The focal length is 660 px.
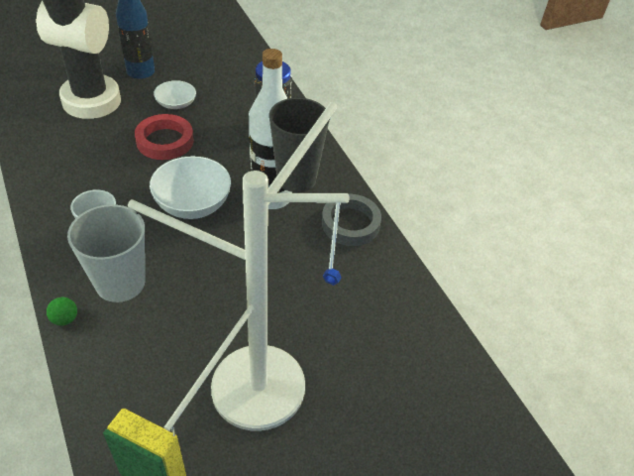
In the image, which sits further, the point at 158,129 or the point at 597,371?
the point at 597,371

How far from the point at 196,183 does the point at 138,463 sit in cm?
60.5

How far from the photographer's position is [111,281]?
790 millimetres

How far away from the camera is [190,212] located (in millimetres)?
1132

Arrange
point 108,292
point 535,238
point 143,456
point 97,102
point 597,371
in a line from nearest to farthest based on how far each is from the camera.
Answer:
point 143,456 → point 108,292 → point 97,102 → point 597,371 → point 535,238

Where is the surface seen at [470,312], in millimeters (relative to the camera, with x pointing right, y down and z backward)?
(477, 233, -2045)

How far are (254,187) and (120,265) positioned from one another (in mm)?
215

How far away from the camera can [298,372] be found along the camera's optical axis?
38.50 inches

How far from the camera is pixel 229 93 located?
1436 millimetres

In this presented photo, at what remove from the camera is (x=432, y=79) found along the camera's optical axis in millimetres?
2867

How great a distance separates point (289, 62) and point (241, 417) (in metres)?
2.199

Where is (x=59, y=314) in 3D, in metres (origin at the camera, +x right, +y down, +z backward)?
(-0.378, 0.113, -0.998)

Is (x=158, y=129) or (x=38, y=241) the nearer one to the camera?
(x=38, y=241)

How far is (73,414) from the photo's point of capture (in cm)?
93.3

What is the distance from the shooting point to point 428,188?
7.896 feet

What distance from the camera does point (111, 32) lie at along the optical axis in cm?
156.2

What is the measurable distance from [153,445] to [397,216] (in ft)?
5.516
